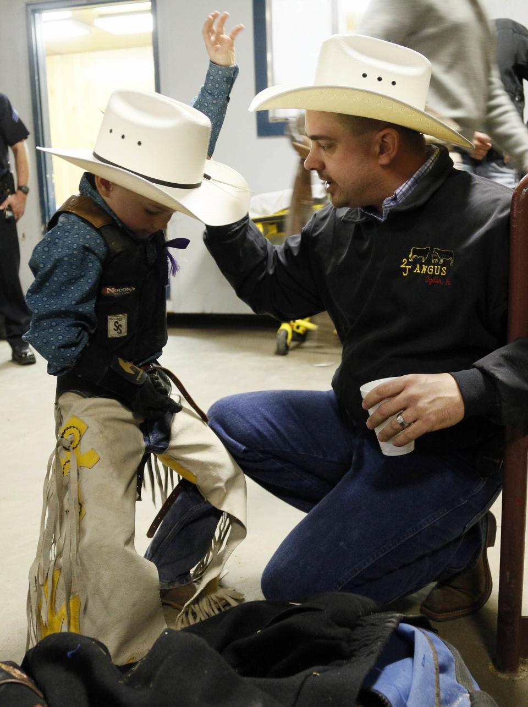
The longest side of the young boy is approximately one hundred seven centimetres.
